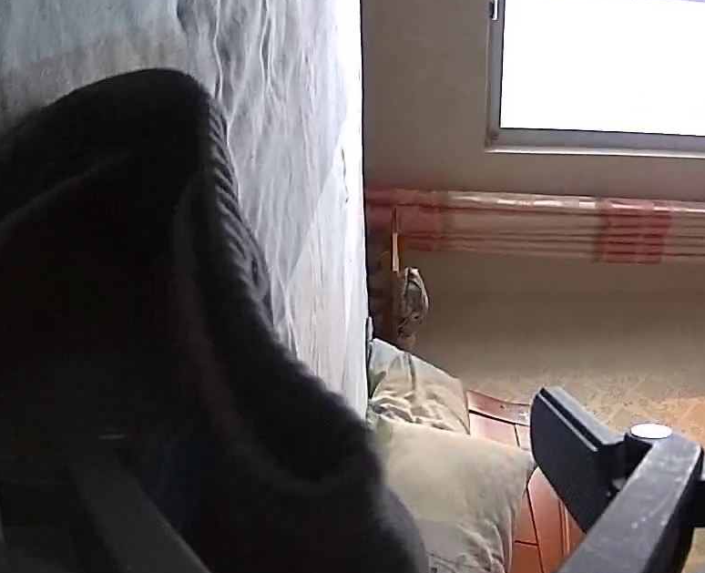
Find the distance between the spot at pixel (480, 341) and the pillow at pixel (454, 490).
130 cm
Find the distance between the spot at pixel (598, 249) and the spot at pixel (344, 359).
217 cm
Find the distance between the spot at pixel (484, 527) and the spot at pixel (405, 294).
97 cm
